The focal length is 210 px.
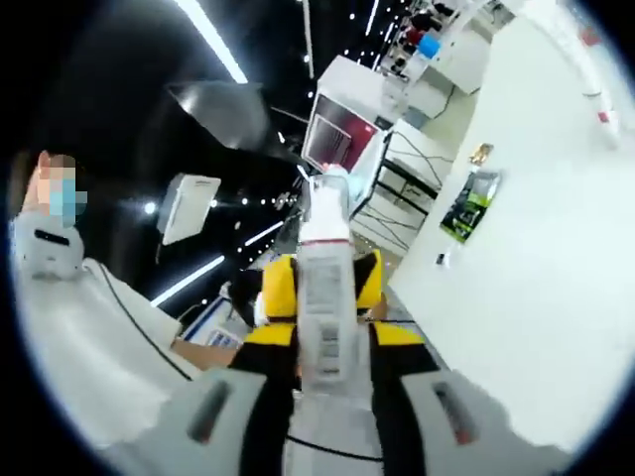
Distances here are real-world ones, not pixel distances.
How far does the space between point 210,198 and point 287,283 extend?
3.432 meters

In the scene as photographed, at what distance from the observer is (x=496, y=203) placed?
260 mm

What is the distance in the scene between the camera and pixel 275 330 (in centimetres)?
9.2

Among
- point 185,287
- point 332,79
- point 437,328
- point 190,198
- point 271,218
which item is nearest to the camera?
point 437,328

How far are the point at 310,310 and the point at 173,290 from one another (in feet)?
14.418

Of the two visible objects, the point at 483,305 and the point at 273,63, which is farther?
the point at 273,63

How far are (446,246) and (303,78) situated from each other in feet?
15.539

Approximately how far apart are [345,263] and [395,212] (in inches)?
70.53

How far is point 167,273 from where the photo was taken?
2789 millimetres

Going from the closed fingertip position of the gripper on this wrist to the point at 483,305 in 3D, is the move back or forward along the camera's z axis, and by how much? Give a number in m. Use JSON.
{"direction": "forward", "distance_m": 0.076}

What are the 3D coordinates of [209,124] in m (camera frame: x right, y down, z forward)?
(-0.486, -0.431, 0.644)

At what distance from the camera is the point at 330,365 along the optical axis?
0.287ft

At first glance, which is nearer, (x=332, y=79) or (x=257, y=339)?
(x=257, y=339)

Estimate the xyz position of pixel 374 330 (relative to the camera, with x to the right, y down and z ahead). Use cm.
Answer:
(2.2, 5.1, 9.8)

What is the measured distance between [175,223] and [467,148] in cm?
317.3

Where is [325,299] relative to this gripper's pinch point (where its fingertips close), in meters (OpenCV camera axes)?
(-0.014, -0.021, -0.026)

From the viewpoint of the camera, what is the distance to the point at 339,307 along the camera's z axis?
3.93 inches

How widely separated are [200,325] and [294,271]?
16.652 feet

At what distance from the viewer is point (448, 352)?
21.2cm

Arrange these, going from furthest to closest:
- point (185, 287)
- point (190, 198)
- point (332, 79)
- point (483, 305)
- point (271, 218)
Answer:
point (271, 218), point (332, 79), point (185, 287), point (190, 198), point (483, 305)

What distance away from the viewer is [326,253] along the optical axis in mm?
110

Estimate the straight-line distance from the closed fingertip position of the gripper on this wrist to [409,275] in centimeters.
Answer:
33.8

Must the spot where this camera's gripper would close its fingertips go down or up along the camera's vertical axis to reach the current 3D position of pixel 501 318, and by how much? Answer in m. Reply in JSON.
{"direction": "down", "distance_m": 0.045}

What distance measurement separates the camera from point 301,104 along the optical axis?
4.302 m

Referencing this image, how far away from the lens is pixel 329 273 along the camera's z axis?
10.7 centimetres

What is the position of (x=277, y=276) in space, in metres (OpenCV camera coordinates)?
(-0.029, 0.023, 0.106)

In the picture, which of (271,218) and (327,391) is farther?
(271,218)
